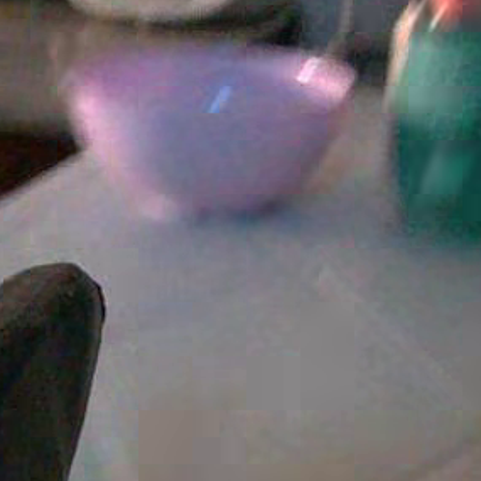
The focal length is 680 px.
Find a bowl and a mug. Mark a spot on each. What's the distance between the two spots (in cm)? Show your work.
Bowl: at (176, 157), depth ≈ 30.3 cm
Mug: at (480, 97), depth ≈ 27.9 cm
Gap across the image ≈ 12.9 cm
Depth gap = 30.3 − 27.9 = 2.4 cm
Total distance = √(gap across the image² + depth gap²) = √(12.9² + 2.4²) = 13.1 cm
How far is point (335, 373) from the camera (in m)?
0.228
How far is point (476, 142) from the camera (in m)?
0.285
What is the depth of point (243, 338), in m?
0.245
